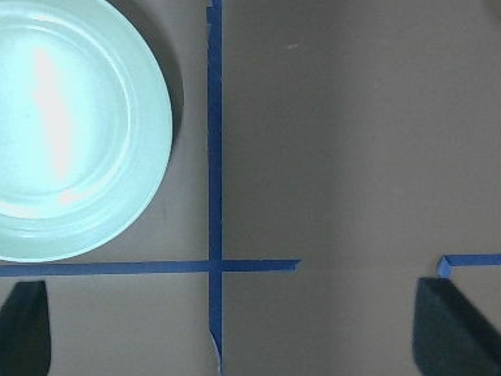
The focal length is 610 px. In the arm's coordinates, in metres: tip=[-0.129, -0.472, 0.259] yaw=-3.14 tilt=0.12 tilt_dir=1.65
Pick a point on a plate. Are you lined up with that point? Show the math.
Plate: at (17, 118)
Going straight down, the gripper lands at: (207, 79)
Error right in the picture ~ -0.128 m
Error up in the picture ~ -0.023 m
Picture right, in the arm's axes = (cos(yaw), sin(yaw)) = (cos(-3.14), sin(-3.14)) = (-1.000, -0.002)
Picture up, in the arm's axes = (-sin(yaw), cos(yaw)) = (0.002, -1.000)
Move = error right * picture right + error up * picture up = -0.128 * (-1.000, -0.002) + (-0.023) * (0.002, -1.000) = (0.128, 0.023) m
Target = tip + move = (-0.129, -0.472) + (0.128, 0.023) = (-0.001, -0.449) m
Distance to move = sqrt(0.128**2 + 0.023**2) = 0.130 m
Lined up (within 0.02 m)? 0.130 >= 0.02, so no
